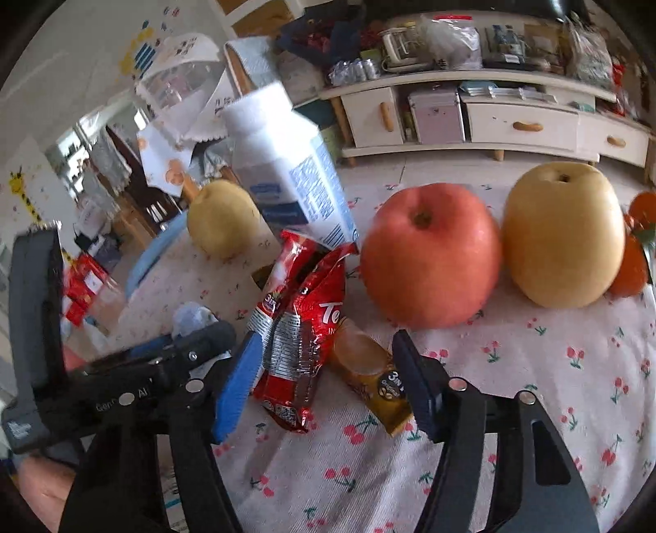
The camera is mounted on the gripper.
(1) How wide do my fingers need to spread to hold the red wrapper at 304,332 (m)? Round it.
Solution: about 0.03 meters
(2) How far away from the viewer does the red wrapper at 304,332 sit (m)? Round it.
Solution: about 0.13 meters
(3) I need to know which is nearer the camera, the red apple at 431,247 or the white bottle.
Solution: the red apple
